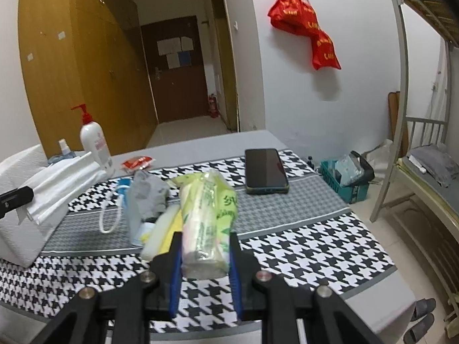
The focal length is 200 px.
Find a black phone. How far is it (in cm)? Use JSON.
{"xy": [266, 175], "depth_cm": 36.6}
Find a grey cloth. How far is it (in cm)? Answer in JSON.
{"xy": [149, 189], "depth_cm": 38.3}
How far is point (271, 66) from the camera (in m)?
1.13
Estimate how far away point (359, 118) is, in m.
1.31
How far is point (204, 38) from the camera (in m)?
3.04
